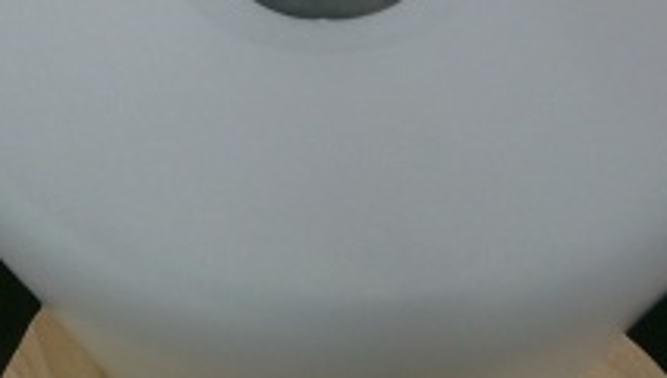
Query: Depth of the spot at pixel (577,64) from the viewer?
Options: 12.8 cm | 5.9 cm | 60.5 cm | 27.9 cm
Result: 5.9 cm
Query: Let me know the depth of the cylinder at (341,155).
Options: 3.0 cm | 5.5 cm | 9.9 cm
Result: 5.5 cm
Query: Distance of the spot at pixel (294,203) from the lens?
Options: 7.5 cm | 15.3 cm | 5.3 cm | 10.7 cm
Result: 5.3 cm
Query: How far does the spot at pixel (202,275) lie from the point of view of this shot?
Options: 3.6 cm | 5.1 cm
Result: 5.1 cm
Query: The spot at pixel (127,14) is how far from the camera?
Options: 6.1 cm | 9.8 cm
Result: 6.1 cm
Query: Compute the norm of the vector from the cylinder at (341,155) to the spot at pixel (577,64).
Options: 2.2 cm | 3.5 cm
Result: 2.2 cm
